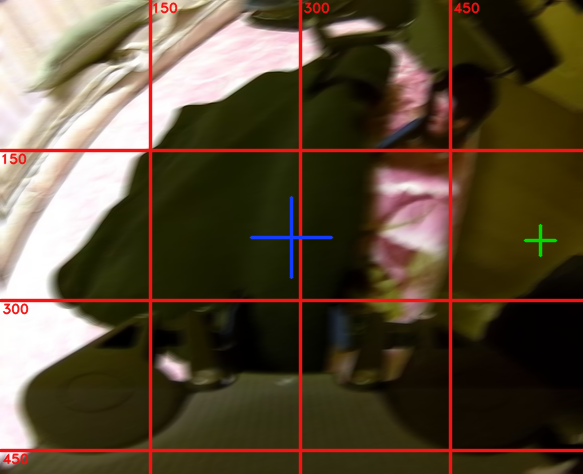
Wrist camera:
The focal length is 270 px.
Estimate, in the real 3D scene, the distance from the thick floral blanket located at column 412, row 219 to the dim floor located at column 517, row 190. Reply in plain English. Straight line: 0.823 metres.
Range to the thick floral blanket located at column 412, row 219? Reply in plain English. 0.202 metres.
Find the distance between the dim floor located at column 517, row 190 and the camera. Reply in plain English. About 0.658 metres.
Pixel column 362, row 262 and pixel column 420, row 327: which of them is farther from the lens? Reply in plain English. That would be pixel column 362, row 262.
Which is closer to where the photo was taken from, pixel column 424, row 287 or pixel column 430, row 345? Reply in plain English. Pixel column 430, row 345, I think.
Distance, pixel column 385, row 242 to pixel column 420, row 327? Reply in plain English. Approximately 0.126 metres.
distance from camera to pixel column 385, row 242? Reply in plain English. The camera is 0.200 metres from pixel column 385, row 242.
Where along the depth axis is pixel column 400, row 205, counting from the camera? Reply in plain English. That's 0.208 metres.
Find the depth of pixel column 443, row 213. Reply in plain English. 0.196 metres, roughly.
